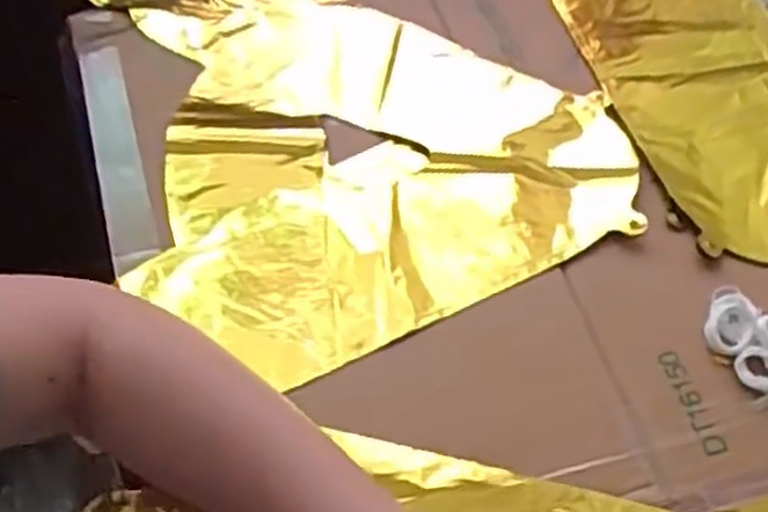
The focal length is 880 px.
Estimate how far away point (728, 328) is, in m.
0.481
